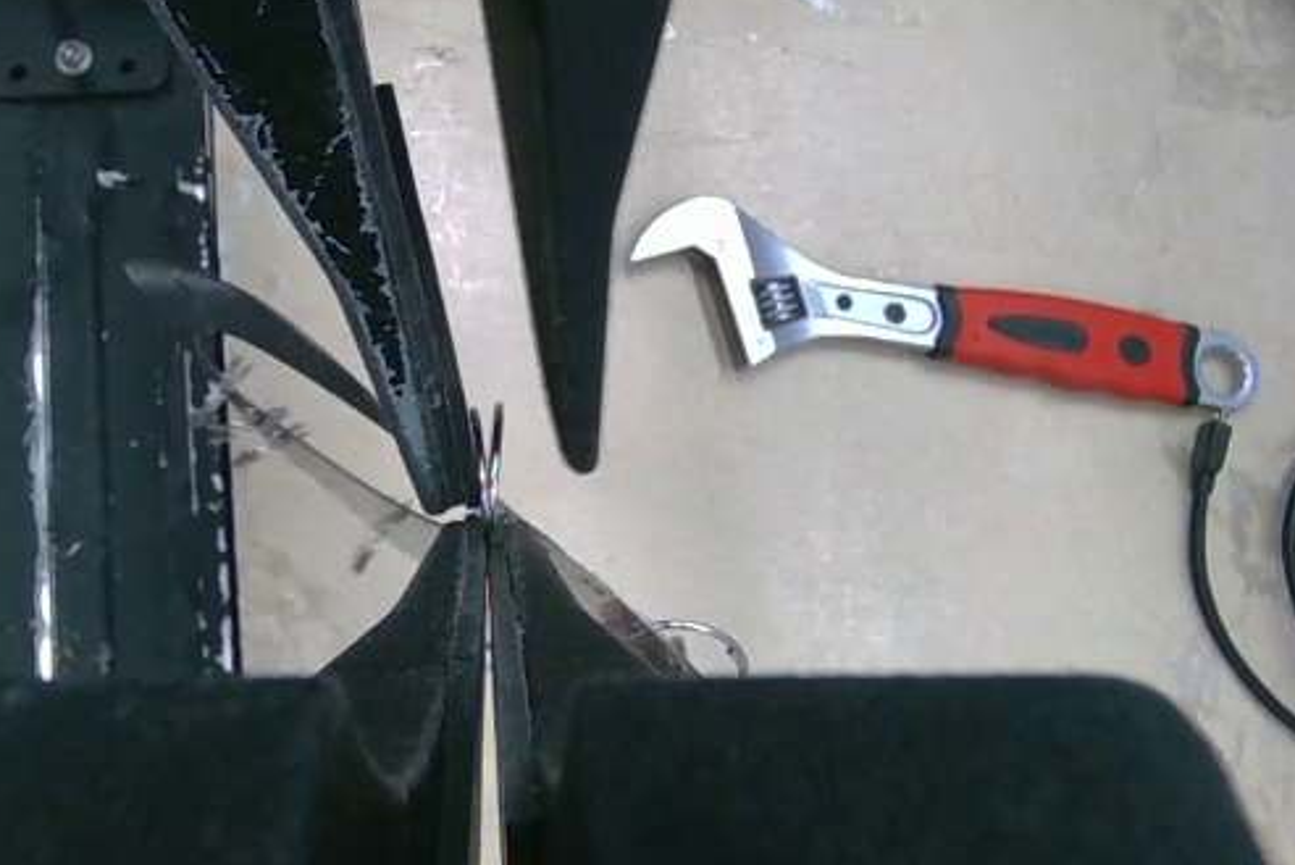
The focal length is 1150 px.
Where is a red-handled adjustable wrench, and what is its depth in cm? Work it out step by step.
Location: (1067, 343)
Edges: (633, 255), (1206, 409)
Size in pixels = √((1206 − 633)² + (409 − 255)²) = 593 px
True size ≈ 23.9 cm
Distance from the camera = focal length × true size / size in pixels = 1150 × 23.9 / 593 = 46.3 cm
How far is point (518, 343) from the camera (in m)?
0.436
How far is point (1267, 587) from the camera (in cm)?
44.3
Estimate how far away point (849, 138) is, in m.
0.467
